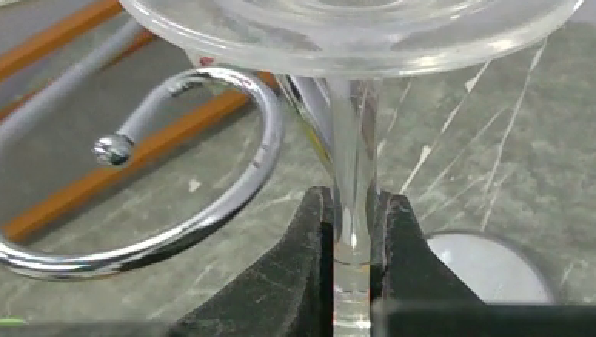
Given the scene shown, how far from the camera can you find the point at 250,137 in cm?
60.3

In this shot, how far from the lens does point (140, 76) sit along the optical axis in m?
0.701

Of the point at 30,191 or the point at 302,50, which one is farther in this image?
the point at 30,191

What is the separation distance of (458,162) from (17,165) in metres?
0.442

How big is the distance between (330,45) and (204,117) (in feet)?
1.738

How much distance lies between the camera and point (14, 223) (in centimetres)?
62.9

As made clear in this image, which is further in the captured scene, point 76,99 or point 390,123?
point 76,99

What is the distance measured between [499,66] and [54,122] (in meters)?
0.449

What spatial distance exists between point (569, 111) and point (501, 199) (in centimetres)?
9.0

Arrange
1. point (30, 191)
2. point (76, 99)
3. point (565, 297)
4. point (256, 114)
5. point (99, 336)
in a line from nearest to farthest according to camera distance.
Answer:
point (99, 336) < point (565, 297) < point (256, 114) < point (30, 191) < point (76, 99)

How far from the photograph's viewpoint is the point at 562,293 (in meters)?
0.404

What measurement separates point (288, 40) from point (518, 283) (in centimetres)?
34.3

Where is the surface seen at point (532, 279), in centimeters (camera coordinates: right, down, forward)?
(14.3, 6.8, 39.6)

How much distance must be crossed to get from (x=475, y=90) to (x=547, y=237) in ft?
0.492

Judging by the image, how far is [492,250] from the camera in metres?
0.421

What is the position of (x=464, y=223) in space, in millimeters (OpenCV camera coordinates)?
(118, 39, 463)

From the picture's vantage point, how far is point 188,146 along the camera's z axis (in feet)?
2.062

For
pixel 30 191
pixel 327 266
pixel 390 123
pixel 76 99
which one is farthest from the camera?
pixel 76 99

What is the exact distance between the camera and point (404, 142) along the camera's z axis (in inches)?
20.80

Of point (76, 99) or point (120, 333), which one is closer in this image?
point (120, 333)

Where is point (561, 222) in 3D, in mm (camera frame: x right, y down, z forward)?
(177, 37, 432)

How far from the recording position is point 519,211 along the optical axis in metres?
0.451

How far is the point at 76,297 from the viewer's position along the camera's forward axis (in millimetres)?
573
